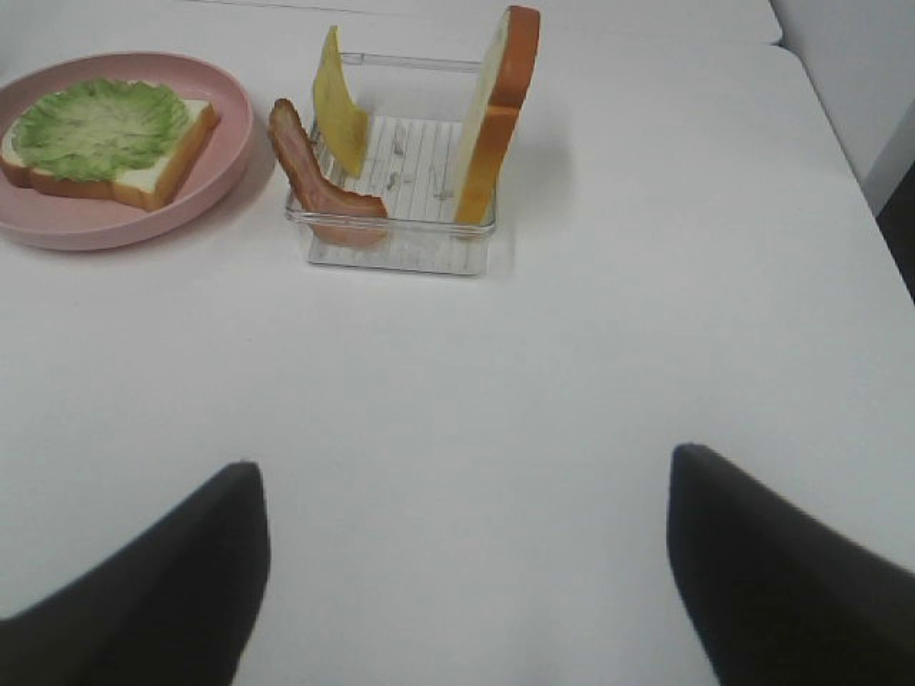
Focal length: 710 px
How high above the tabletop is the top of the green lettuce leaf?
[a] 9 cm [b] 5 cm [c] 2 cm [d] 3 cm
d
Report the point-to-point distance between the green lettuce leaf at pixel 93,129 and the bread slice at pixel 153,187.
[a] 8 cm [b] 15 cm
a
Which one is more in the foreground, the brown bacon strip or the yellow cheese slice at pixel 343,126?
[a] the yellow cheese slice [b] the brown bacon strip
b
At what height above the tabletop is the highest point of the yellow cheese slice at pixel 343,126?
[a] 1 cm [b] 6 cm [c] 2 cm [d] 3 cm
b
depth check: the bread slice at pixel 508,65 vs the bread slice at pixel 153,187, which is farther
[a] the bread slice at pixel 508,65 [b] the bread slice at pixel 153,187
b
